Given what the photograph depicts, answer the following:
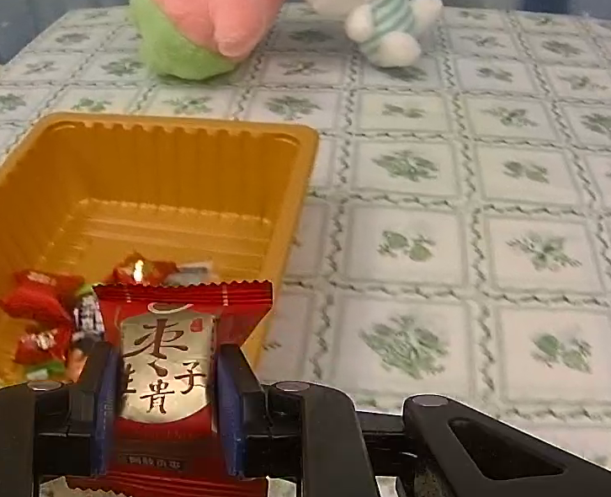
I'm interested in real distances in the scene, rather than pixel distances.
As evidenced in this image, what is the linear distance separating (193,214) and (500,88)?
33.1 centimetres

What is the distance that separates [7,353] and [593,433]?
0.35 metres

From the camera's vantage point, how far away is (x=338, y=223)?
0.44 m

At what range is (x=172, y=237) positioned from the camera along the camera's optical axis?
43.5cm

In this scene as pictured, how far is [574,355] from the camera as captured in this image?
35.2 cm

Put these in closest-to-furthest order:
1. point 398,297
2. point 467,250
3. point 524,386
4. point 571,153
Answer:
point 524,386 → point 398,297 → point 467,250 → point 571,153

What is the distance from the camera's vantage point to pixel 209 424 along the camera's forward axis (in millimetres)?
121

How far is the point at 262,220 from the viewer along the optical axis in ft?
1.47

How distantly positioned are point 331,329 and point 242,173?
132 millimetres

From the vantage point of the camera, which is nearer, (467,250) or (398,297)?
(398,297)

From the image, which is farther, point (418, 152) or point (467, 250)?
point (418, 152)

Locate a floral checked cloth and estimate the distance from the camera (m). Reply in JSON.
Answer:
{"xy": [546, 249], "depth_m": 0.419}

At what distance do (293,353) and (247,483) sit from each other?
0.777 feet

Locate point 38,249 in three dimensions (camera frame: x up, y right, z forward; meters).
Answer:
(-0.002, -0.187, 0.416)

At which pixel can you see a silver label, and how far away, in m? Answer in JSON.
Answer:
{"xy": [172, 359], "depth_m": 0.133}

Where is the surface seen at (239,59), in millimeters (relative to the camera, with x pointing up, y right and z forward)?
(183, -61, 592)

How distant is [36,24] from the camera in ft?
3.68

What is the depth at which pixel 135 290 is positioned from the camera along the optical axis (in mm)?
150

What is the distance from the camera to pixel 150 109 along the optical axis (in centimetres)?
56.8
